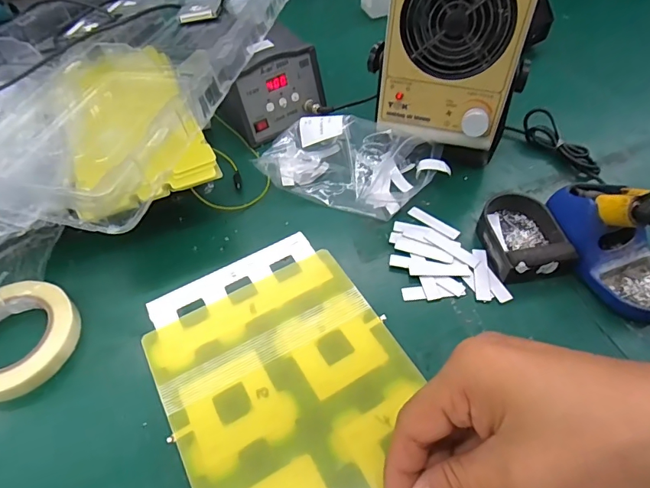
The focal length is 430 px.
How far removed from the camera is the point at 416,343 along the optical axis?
41.6cm

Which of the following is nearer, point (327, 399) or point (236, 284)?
point (327, 399)

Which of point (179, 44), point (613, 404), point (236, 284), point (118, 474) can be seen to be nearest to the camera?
point (613, 404)

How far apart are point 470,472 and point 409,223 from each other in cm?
34.1

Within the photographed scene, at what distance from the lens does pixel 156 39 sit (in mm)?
602

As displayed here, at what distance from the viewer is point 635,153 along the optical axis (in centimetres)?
54.8

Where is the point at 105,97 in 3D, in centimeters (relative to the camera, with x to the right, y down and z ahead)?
(-25.4, -17.0, 50.4)

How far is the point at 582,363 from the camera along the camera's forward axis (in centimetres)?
17.7

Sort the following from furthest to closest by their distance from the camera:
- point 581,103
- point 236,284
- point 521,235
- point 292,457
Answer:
point 581,103 > point 521,235 > point 236,284 > point 292,457

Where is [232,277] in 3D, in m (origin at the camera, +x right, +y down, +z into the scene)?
(-0.065, 0.024, 0.309)

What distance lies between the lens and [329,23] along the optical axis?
2.666ft

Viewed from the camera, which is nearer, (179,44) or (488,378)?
(488,378)

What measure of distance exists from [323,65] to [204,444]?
658 mm

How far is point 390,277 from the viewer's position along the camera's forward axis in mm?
463

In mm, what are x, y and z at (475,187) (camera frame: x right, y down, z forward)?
(190, -71, 550)

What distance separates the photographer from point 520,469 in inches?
6.60

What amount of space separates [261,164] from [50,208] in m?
0.23

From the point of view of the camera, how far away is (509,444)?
6.77 inches

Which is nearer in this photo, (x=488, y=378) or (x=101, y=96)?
(x=488, y=378)

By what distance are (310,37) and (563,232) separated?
58.0 cm

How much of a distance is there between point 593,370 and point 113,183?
36.0 cm

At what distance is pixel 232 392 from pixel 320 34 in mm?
727

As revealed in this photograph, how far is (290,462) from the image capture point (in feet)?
0.77
